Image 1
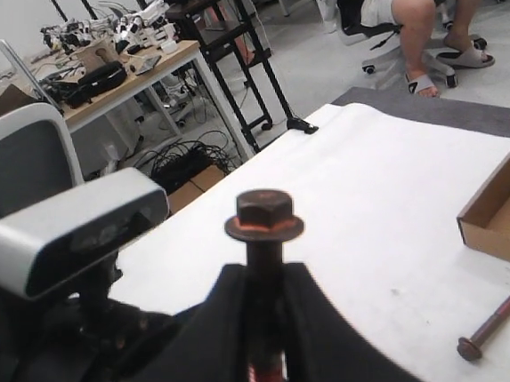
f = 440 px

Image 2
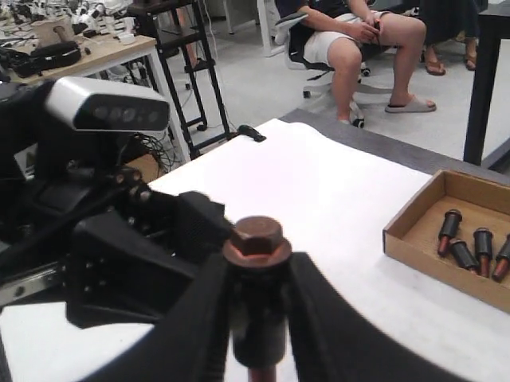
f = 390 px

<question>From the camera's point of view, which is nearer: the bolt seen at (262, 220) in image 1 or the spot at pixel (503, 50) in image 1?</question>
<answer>Going with the bolt seen at (262, 220) in image 1.</answer>
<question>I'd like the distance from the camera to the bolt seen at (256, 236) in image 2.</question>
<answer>It's roughly 0.3 feet from the lens.</answer>
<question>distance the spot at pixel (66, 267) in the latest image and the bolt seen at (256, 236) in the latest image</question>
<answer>roughly 0.4 feet</answer>
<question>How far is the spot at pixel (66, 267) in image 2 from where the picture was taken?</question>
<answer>Its depth is about 0.6 feet.</answer>
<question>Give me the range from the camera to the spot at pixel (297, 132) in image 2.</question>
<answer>Close to 2.6 feet.</answer>
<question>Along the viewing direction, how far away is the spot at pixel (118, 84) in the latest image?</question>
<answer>It's about 0.8 feet away.</answer>
